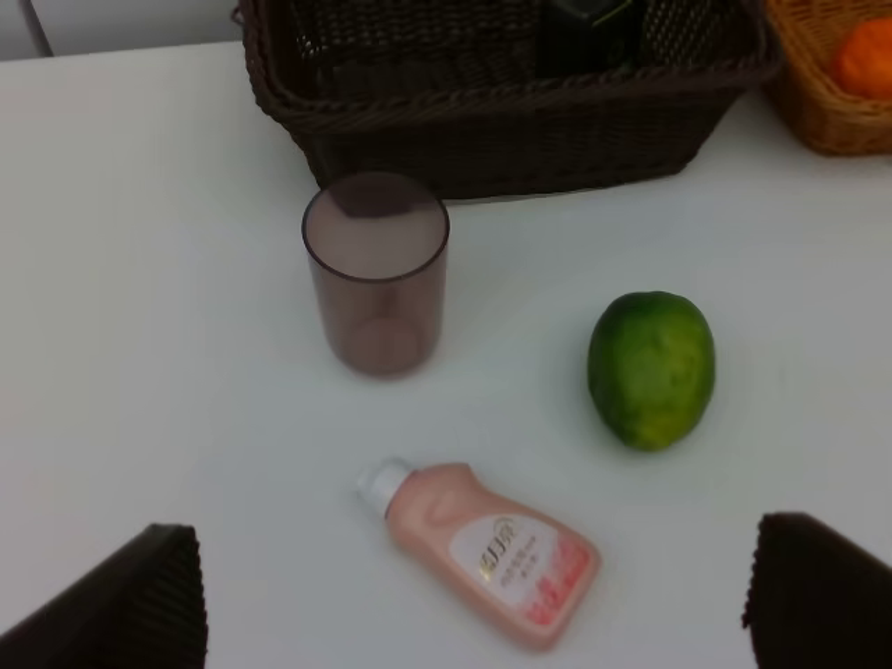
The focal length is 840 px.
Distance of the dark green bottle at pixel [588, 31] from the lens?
496 mm
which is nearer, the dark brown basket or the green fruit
The green fruit
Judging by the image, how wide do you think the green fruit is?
63 mm
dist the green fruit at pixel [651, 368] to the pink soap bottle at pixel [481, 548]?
118 mm
